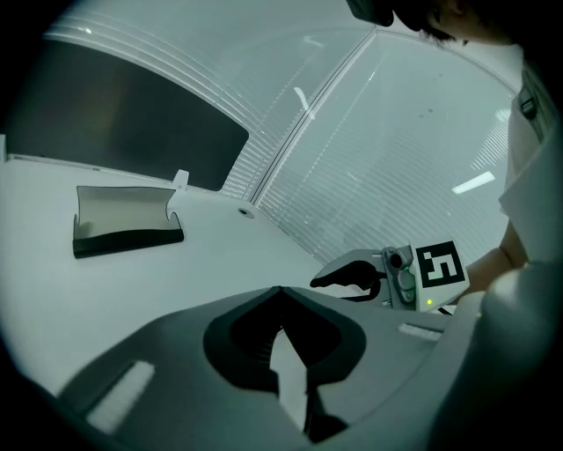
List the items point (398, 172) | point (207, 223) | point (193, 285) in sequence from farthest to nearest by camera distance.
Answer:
point (398, 172) > point (207, 223) > point (193, 285)

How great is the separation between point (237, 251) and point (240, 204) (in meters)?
0.300

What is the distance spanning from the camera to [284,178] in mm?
608

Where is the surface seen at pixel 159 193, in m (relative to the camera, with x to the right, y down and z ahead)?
(-0.205, -0.051, 0.172)

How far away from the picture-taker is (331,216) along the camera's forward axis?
19.90 inches

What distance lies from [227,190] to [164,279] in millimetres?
438

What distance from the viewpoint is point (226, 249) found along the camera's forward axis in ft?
0.808

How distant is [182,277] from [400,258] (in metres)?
0.278

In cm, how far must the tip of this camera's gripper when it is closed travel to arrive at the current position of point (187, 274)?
14.7

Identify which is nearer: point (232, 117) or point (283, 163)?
point (232, 117)

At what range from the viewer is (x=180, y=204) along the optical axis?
26.8 centimetres

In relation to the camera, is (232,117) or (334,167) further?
(334,167)

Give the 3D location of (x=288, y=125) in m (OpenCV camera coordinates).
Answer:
(0.030, -0.439, 0.512)

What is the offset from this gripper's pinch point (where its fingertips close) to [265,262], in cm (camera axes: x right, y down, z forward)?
(-4.6, 3.1, 17.8)

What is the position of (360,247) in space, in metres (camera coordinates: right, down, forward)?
(0.290, 0.089, 0.450)

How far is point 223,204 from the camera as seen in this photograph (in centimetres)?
41.8

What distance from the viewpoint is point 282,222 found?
60.7 centimetres

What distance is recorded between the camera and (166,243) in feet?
0.540

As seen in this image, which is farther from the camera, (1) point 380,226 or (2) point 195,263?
(1) point 380,226

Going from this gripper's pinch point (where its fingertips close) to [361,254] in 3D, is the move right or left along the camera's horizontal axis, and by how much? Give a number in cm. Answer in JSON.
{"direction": "right", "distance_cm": 10.8}

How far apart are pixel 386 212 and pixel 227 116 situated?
23.77 inches

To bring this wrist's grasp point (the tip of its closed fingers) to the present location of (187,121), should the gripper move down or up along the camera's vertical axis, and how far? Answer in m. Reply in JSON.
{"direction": "up", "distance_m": 0.309}

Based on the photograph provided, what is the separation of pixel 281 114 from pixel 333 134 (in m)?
0.237

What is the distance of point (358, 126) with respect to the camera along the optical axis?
1.448 feet

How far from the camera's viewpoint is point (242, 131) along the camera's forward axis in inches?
14.27

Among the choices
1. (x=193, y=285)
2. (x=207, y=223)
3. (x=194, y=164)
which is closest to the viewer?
(x=193, y=285)

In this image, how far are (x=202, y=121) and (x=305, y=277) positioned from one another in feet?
1.620
